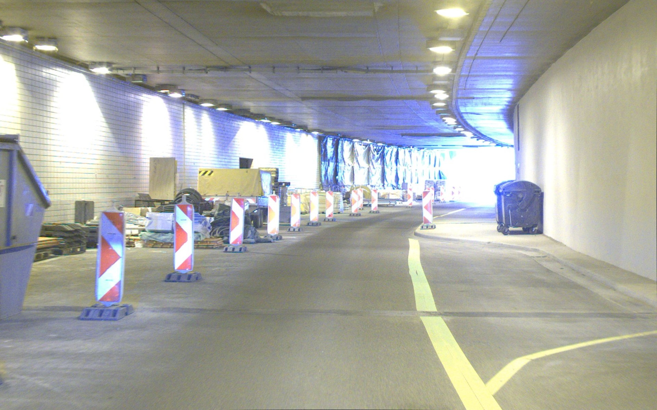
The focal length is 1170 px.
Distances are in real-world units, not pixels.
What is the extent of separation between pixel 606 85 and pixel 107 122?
1417cm

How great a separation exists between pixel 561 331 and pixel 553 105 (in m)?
19.8

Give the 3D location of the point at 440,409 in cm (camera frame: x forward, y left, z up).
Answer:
(805, -78, -143)

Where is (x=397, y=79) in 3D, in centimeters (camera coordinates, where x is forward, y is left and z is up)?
(3323, -201, 341)

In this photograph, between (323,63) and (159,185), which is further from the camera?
(159,185)

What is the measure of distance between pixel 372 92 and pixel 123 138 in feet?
30.6

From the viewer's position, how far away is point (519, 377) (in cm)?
944

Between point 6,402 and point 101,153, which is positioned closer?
point 6,402

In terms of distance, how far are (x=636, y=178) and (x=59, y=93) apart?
1386cm

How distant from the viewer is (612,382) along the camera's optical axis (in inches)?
363

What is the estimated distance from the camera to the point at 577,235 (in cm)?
2614

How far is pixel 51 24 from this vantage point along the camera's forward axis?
22108 millimetres

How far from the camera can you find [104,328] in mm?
12261

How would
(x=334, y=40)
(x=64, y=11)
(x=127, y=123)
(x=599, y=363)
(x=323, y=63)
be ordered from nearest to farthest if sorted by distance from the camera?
1. (x=599, y=363)
2. (x=64, y=11)
3. (x=334, y=40)
4. (x=323, y=63)
5. (x=127, y=123)

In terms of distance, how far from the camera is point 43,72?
84.9 ft

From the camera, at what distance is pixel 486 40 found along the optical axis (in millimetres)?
23804

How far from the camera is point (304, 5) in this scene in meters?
19.4

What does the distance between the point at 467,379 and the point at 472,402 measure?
1.00 m

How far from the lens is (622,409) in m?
8.26

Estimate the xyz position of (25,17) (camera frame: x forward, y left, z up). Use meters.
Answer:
(21.27, 5.45, 3.31)

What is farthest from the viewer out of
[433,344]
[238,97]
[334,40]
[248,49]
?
[238,97]

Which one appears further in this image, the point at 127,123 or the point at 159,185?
the point at 159,185

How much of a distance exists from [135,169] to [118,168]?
1743 mm
